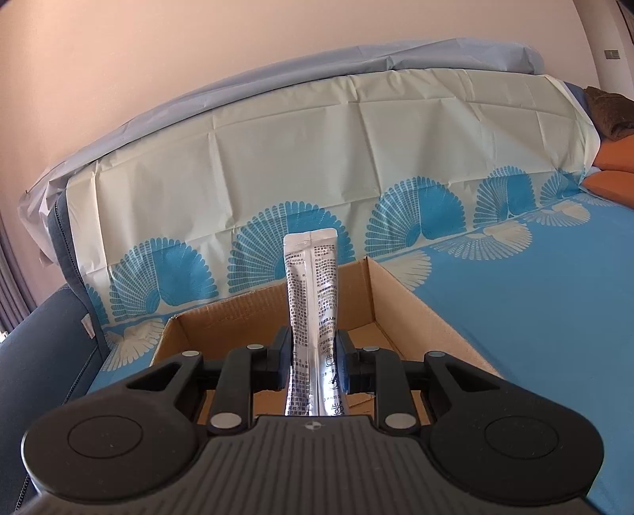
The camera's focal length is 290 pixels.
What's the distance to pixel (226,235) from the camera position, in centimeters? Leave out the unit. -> 58.0
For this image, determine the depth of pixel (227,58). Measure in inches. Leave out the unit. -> 24.4
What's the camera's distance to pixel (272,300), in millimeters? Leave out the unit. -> 371
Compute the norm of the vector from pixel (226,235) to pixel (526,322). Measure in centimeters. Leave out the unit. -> 56.1
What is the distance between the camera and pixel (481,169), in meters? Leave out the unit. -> 0.635
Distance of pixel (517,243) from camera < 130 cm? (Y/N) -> Y
